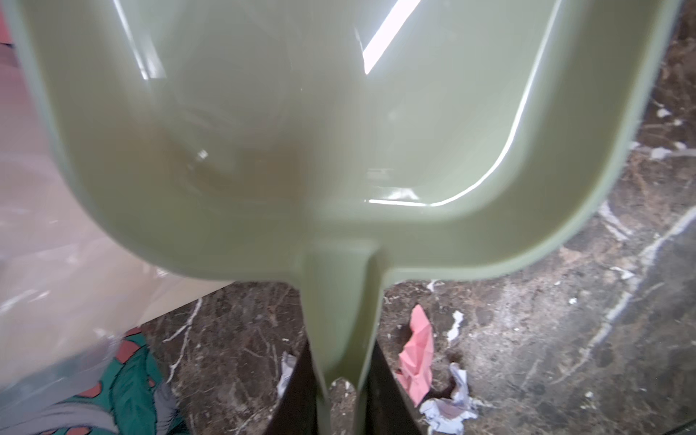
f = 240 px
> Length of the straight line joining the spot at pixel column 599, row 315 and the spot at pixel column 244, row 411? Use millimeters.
444
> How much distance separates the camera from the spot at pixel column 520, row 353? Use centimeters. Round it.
22
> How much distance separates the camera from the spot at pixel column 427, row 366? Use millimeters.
245
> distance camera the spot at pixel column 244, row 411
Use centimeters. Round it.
37
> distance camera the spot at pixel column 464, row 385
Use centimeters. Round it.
23
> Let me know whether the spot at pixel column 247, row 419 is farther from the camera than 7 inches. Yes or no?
yes
